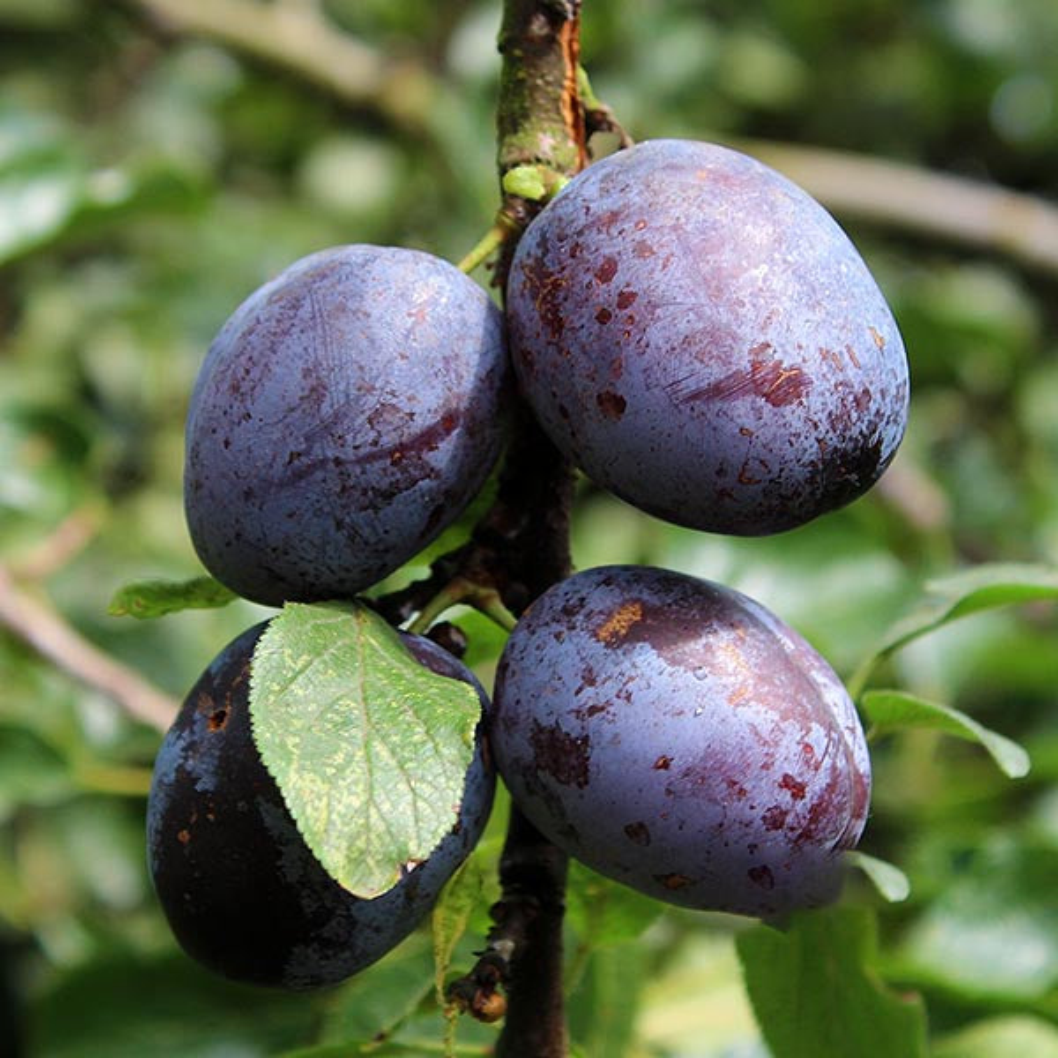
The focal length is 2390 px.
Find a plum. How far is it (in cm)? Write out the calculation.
Pixel: (707, 341)
Endpoints: (552, 203), (866, 489)
Span in pixels = sqrt((866 - 552)**2 + (489 - 203)**2) = 425 px
Real span ~ 4.7 cm
Distance = focal length * real span / span in pixels = 2390 * 4.7 / 425 = 26.4 cm
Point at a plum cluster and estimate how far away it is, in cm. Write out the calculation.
Pixel: (607, 656)
Endpoints: (254, 981), (790, 184)
Span in pixels = sqrt((790 - 254)**2 + (981 - 184)**2) = 960 px
Real span ~ 10.8 cm
Distance = focal length * real span / span in pixels = 2390 * 10.8 / 960 = 26.9 cm
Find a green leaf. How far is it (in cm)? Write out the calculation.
Pixel: (360, 741)
Endpoints: (307, 607), (406, 868)
Span in pixels = sqrt((406 - 307)**2 + (868 - 607)**2) = 279 px
Real span ~ 3.0 cm
Distance = focal length * real span / span in pixels = 2390 * 3.0 / 279 = 25.7 cm
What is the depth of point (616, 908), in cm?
32.0
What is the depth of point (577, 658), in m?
0.265
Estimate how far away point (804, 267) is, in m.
0.267
